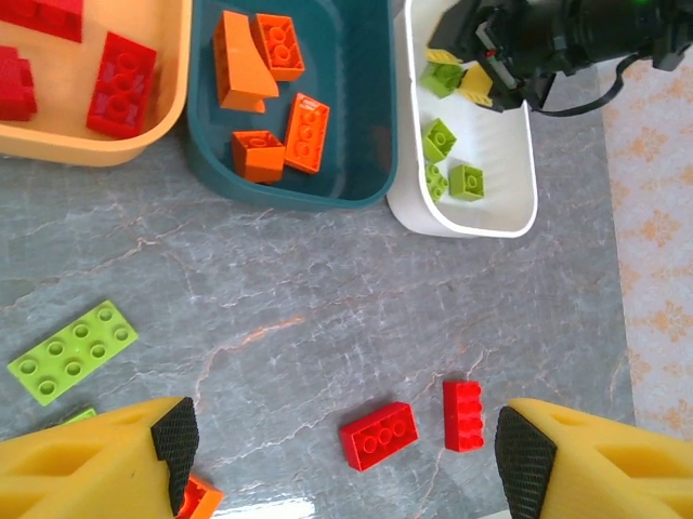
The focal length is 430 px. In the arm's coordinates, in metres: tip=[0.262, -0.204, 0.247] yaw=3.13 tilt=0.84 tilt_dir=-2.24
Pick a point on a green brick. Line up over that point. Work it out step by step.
Green brick: pixel (56, 364)
Spot straight below the gripper: (154, 366)
Error right in the picture ≈ -0.056 m
Error up in the picture ≈ 0.003 m
Picture right, in the arm's axes = (cos(yaw), sin(yaw)) = (cos(3.13), sin(3.13)) = (-1.000, 0.012)
Picture up, in the arm's axes = (-sin(yaw), cos(yaw)) = (-0.012, -1.000)
Move = error right * picture right + error up * picture up = -0.056 * (-1.000, 0.012) + 0.003 * (-0.012, -1.000) = (0.056, -0.004) m
Target = tip + move = (0.262, -0.204) + (0.056, -0.004) = (0.318, -0.208) m
Length of the move = sqrt(0.056^2 + (-0.004)^2) = 0.056 m
Lined up before moving (within 0.02 m)? 0.056 >= 0.02, so no
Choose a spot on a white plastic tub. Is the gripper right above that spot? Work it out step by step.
White plastic tub: pixel (494, 141)
Spot straight below the gripper: (154, 366)
Error right in the picture ≈ 0.331 m
Error up in the picture ≈ 0.233 m
Picture right, in the arm's axes = (cos(yaw), sin(yaw)) = (cos(3.13), sin(3.13)) = (-1.000, 0.012)
Picture up, in the arm's axes = (-sin(yaw), cos(yaw)) = (-0.012, -1.000)
Move = error right * picture right + error up * picture up = 0.331 * (-1.000, 0.012) + 0.233 * (-0.012, -1.000) = (-0.334, -0.229) m
Target = tip + move = (0.262, -0.204) + (-0.334, -0.229) = (-0.072, -0.433) m
Length of the move = sqrt((-0.334)^2 + (-0.229)^2) = 0.405 m
Lined up (within 0.02 m)? 0.405 >= 0.02, so no
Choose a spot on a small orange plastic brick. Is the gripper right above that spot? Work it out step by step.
Small orange plastic brick: pixel (309, 119)
Spot straight below the gripper: (154, 366)
Error right in the picture ≈ 0.110 m
Error up in the picture ≈ 0.205 m
Picture right, in the arm's axes = (cos(yaw), sin(yaw)) = (cos(3.13), sin(3.13)) = (-1.000, 0.012)
Picture up, in the arm's axes = (-sin(yaw), cos(yaw)) = (-0.012, -1.000)
Move = error right * picture right + error up * picture up = 0.110 * (-1.000, 0.012) + 0.205 * (-0.012, -1.000) = (-0.112, -0.204) m
Target = tip + move = (0.262, -0.204) + (-0.112, -0.204) = (0.150, -0.408) m
Length of the move = sqrt((-0.112)^2 + (-0.204)^2) = 0.233 m
Lined up (within 0.02 m)? 0.233 >= 0.02, so no
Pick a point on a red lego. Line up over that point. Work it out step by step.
Red lego: pixel (386, 431)
Spot straight below the gripper: (154, 366)
Error right in the picture ≈ 0.182 m
Error up in the picture ≈ -0.061 m
Picture right, in the arm's axes = (cos(yaw), sin(yaw)) = (cos(3.13), sin(3.13)) = (-1.000, 0.012)
Picture up, in the arm's axes = (-sin(yaw), cos(yaw)) = (-0.012, -1.000)
Move = error right * picture right + error up * picture up = 0.182 * (-1.000, 0.012) + (-0.061) * (-0.012, -1.000) = (-0.181, 0.063) m
Target = tip + move = (0.262, -0.204) + (-0.181, 0.063) = (0.081, -0.141) m
Length of the move = sqrt((-0.181)^2 + 0.063^2) = 0.192 m
Lined up before moving (within 0.02 m)? 0.192 >= 0.02, so no
